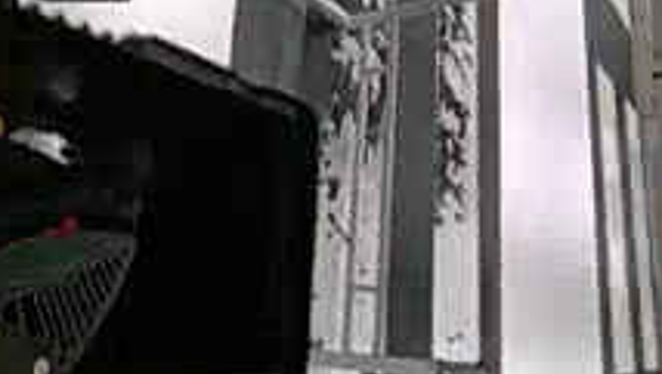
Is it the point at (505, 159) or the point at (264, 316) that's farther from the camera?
point at (505, 159)
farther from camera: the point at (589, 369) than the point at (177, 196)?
Yep.
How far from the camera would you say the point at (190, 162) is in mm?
495
